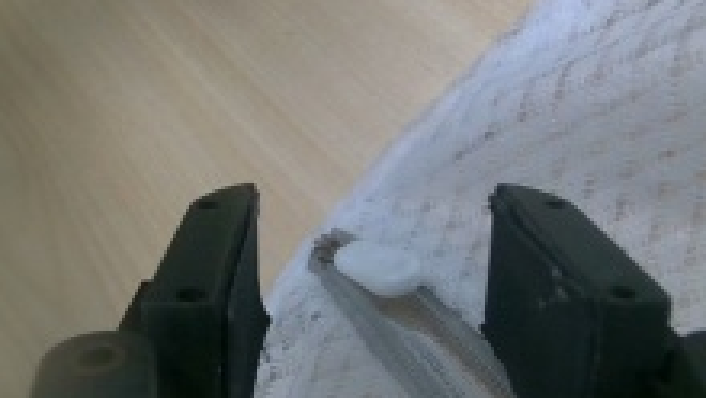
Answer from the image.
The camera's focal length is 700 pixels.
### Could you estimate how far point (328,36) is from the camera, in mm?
It's 174 mm away.

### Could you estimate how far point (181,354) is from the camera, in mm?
It's 71 mm away.

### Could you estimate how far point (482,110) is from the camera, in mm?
It's 153 mm away.

